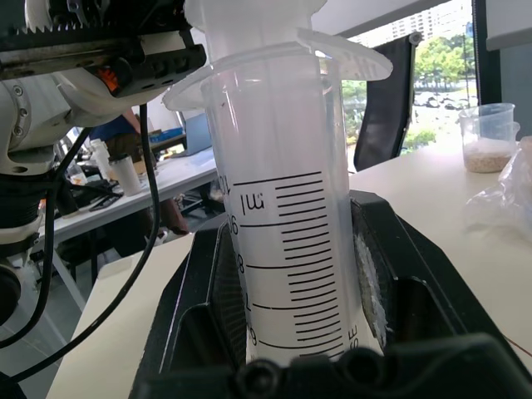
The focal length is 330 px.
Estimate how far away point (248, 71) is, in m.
0.073
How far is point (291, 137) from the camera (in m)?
0.074
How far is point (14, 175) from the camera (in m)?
0.211
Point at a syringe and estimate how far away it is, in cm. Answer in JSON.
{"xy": [272, 97], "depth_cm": 7.3}
